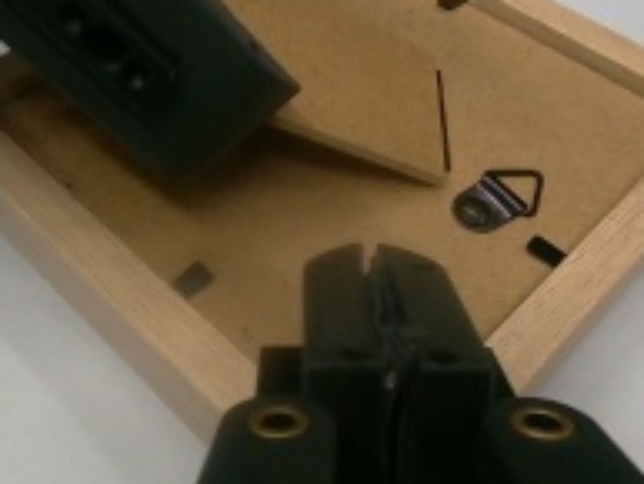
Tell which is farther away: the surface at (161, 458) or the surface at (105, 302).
the surface at (161, 458)

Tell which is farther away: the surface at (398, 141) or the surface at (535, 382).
the surface at (398, 141)

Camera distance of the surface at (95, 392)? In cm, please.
about 13.5 centimeters

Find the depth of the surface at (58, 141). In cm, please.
about 13.9 centimeters

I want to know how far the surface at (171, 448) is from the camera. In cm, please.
about 12.9 centimeters

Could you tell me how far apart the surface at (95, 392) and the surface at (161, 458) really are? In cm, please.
about 1.9 centimeters

